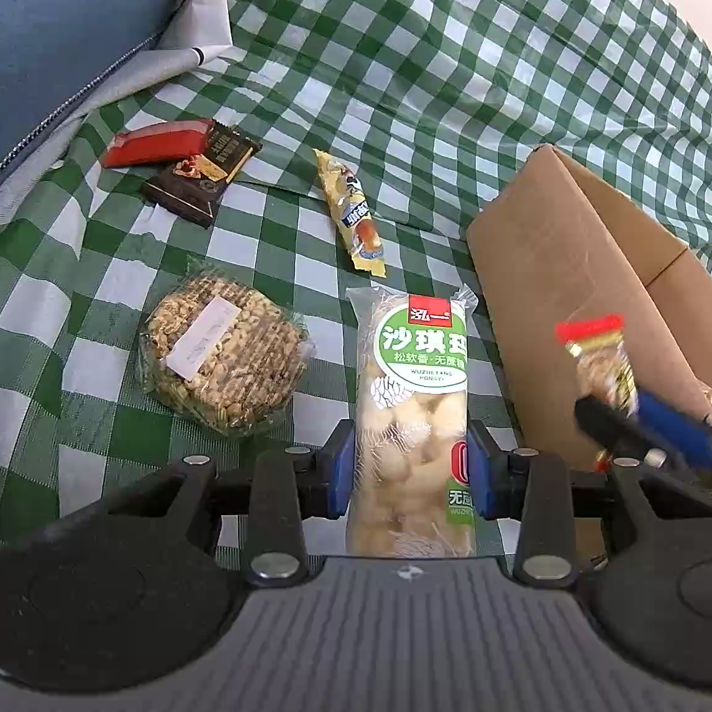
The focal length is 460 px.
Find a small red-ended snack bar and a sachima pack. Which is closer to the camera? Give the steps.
Small red-ended snack bar: at (597, 365), depth ≈ 18.5 cm
Sachima pack: at (410, 402), depth ≈ 15.0 cm
Compare the depths: 15.0 < 18.5
Closer to the camera: sachima pack
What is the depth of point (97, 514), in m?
0.060
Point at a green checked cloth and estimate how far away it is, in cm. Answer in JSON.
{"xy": [488, 60], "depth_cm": 55.5}
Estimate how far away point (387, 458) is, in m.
0.139
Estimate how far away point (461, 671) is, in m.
0.041
